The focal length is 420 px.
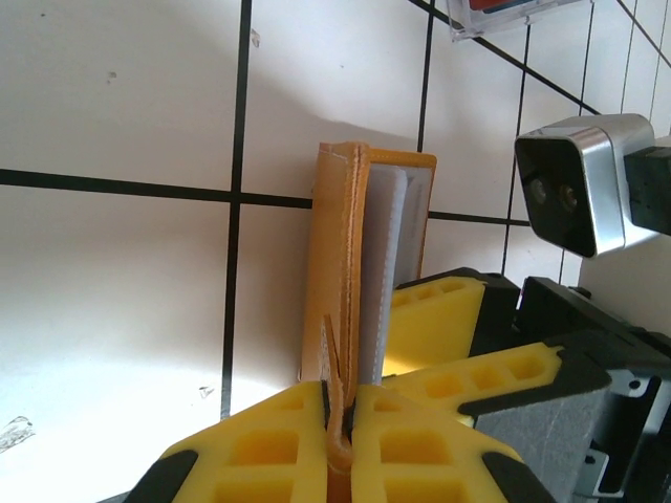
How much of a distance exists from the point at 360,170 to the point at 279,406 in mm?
47

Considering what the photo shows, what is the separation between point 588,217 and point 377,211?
84mm

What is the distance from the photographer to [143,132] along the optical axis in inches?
4.92

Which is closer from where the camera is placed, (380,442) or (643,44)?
(380,442)

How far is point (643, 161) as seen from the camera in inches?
4.47

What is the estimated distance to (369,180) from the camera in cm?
7.9

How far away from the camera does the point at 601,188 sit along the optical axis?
0.397 ft

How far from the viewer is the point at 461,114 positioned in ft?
0.751

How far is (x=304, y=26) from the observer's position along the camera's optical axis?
157mm

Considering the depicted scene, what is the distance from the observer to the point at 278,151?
0.156 metres

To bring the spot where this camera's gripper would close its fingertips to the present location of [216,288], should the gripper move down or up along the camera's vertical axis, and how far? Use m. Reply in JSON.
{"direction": "up", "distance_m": 0.022}

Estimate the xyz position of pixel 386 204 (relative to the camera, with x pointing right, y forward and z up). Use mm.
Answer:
(10, 79, 9)

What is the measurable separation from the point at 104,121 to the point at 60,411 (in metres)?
0.085

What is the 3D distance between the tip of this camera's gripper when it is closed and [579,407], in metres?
0.062

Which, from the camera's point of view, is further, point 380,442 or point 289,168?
point 289,168

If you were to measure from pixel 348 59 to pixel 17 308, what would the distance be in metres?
0.147

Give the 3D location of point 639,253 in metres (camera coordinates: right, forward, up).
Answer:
(0.107, 0.143, 0.000)

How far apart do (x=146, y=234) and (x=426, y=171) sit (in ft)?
0.409

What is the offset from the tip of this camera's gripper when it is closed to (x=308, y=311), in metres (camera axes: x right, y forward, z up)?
(-0.011, 0.064, 0.012)

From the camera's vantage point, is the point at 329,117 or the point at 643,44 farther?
the point at 643,44

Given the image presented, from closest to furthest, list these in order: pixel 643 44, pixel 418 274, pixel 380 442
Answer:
pixel 380 442 → pixel 418 274 → pixel 643 44

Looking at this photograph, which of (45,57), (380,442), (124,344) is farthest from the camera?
(124,344)

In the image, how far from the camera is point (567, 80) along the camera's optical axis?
312 mm

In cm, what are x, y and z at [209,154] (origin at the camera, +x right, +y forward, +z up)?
(-4.2, 13.9, 3.3)

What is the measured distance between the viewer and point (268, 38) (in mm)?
148

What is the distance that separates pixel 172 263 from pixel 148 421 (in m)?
0.053

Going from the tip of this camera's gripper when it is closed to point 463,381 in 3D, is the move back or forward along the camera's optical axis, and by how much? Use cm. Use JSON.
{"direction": "forward", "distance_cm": 2.1}
